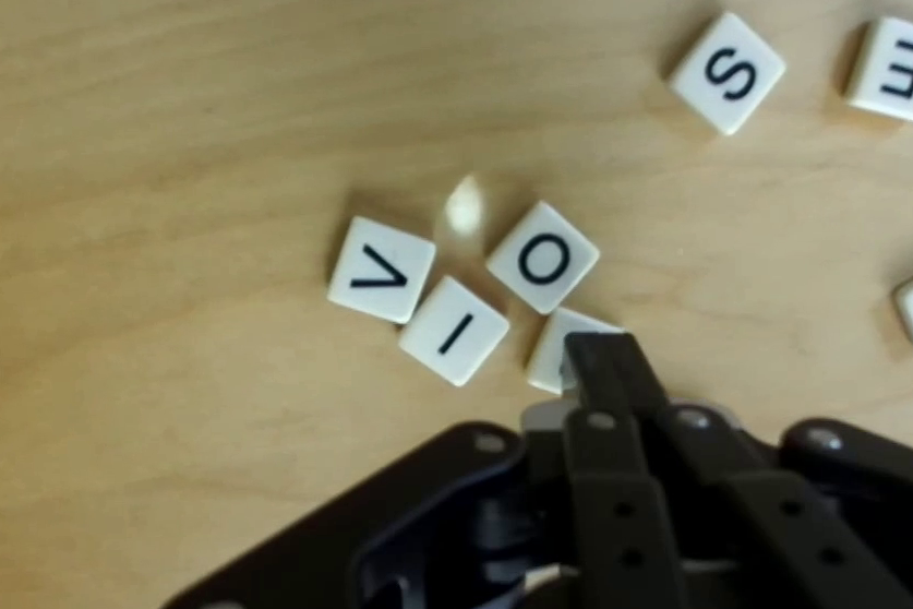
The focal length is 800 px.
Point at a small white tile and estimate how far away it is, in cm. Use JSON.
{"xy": [724, 78], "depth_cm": 16.6}
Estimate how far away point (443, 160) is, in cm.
16.6
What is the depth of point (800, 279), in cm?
18.6
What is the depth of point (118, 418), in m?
0.172
